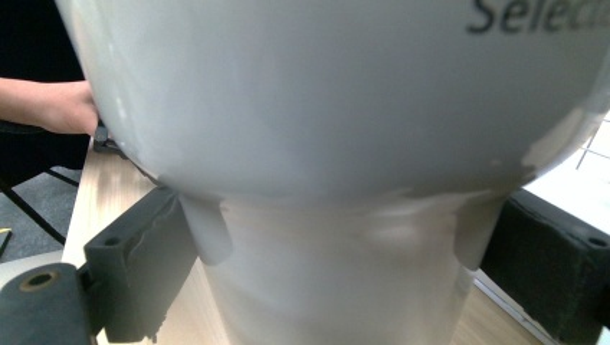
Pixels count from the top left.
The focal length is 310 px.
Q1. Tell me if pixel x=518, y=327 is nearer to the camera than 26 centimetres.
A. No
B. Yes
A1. B.

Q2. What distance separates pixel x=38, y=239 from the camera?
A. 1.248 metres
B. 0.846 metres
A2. A.

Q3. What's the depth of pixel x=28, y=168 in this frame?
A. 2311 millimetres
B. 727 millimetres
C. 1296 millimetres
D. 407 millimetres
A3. C.

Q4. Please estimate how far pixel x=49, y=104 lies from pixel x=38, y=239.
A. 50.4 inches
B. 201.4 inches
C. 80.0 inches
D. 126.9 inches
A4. A.

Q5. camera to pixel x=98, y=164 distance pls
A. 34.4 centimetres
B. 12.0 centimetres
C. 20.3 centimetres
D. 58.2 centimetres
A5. A.

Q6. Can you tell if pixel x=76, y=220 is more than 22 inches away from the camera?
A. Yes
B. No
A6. B.

